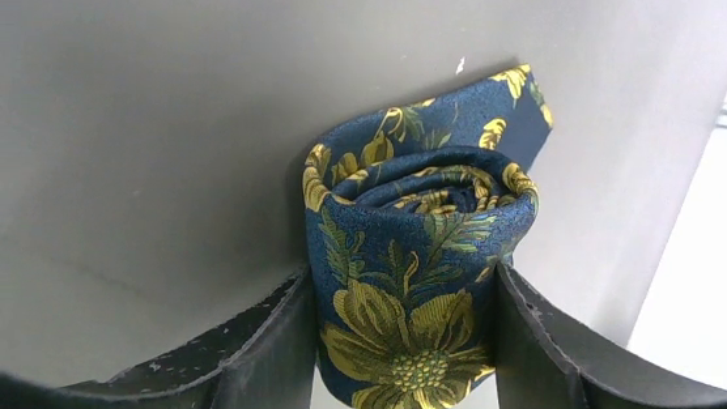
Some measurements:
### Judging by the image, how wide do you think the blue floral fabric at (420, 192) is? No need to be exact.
It measures about 2 in.

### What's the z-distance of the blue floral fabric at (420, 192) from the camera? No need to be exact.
About 6 in.

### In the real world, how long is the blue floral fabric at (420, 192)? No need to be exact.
Around 4 in, longest side.

